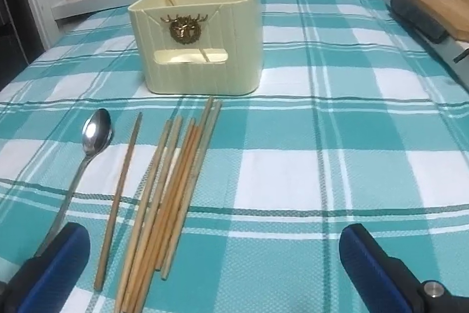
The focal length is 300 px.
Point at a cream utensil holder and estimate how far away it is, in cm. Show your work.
Position in the image: (203, 46)
Opposite edges: (137, 43), (262, 36)
Size in pixels = √((262 - 137)² + (43 - 36)²) = 125 px
Physical size ≈ 15.7 cm
Depth = focal length · physical size / size in pixels = 300 · 15.7 / 125 = 37.7 cm
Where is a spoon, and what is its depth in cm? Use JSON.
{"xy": [96, 132], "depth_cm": 33.4}
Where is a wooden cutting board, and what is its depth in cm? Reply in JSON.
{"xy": [463, 28], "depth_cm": 33.0}
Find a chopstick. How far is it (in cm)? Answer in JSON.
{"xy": [132, 143], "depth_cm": 33.1}
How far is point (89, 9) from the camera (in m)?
0.839
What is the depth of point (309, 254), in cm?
20.8
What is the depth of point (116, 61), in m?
0.525
